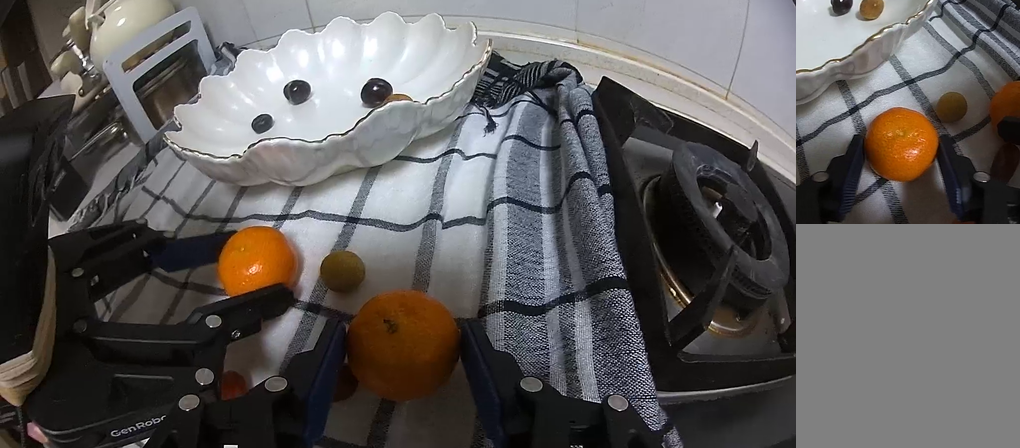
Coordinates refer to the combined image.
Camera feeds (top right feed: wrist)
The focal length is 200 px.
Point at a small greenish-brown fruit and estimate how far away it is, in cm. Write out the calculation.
Position in the image: (951, 107)
Edges: (944, 93), (958, 121)
Span in pixels = sqrt((958 - 944)^2 + (121 - 93)^2) = 31 px
True span ≈ 2.3 cm
Distance = focal length * true span / span in pixels = 200 * 2.3 / 31 = 14.8 cm
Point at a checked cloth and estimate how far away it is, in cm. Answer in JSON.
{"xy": [909, 76], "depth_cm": 17.4}
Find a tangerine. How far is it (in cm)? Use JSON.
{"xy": [902, 143], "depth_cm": 10.2}
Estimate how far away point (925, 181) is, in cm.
12.0
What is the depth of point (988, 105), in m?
0.152
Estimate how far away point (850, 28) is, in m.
0.208
